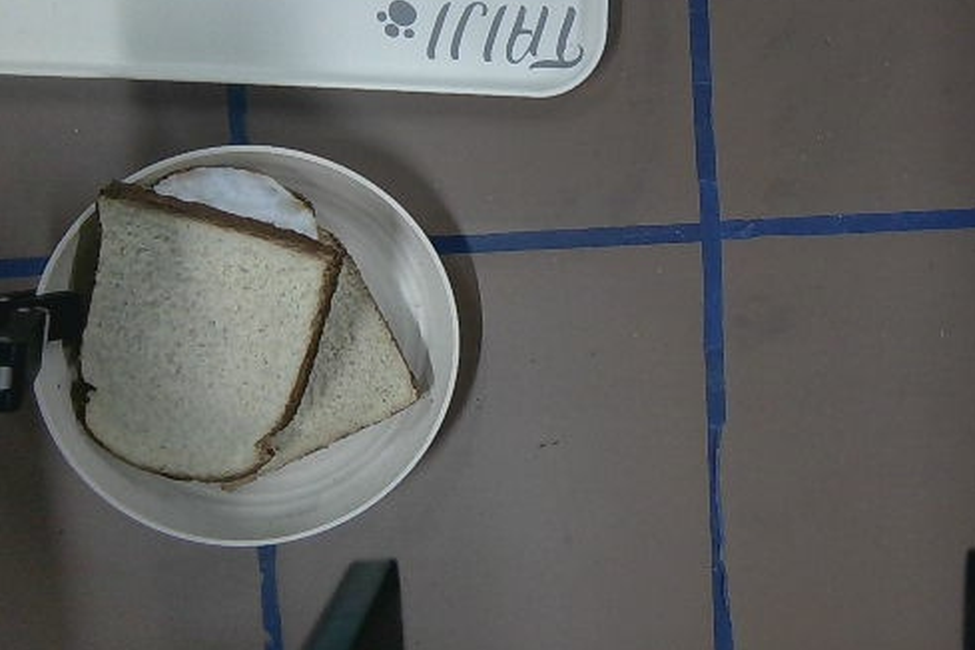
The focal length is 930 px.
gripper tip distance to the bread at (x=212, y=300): 0.350 m
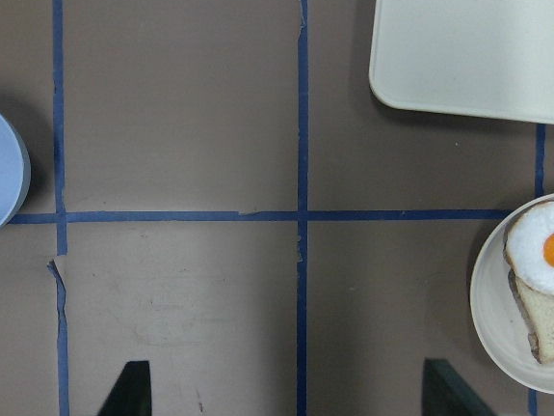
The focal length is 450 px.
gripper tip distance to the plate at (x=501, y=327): 0.382 m
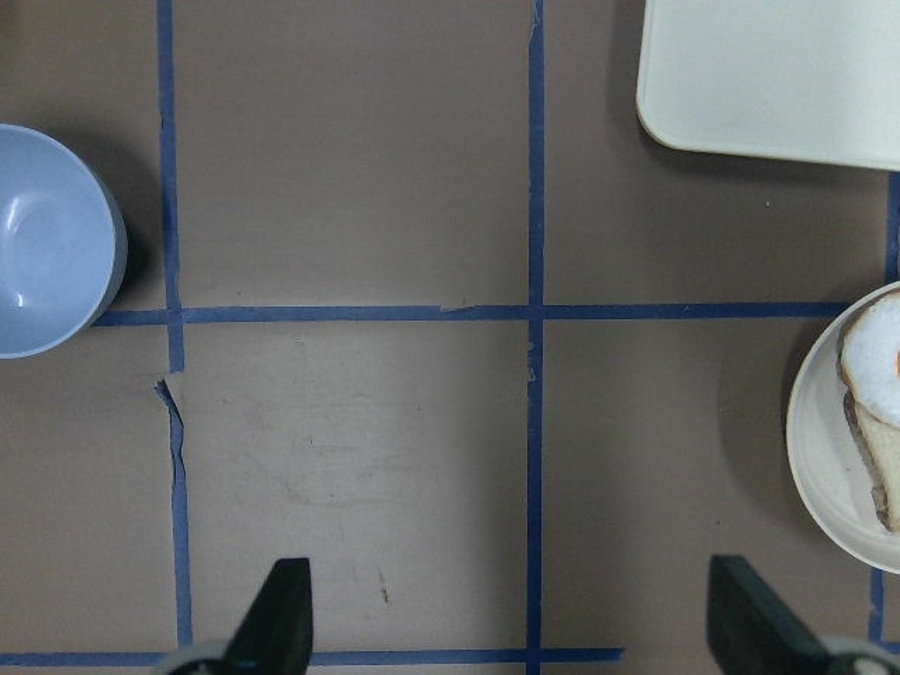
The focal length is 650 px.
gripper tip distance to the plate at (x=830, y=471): 0.370 m
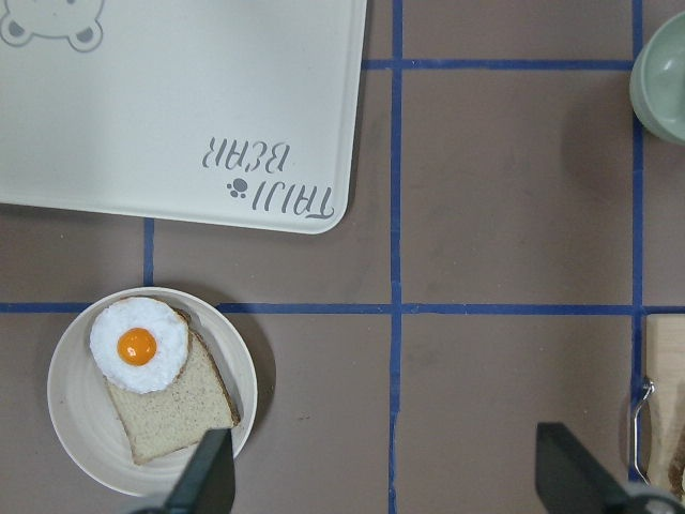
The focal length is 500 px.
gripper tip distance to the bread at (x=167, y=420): 0.374 m
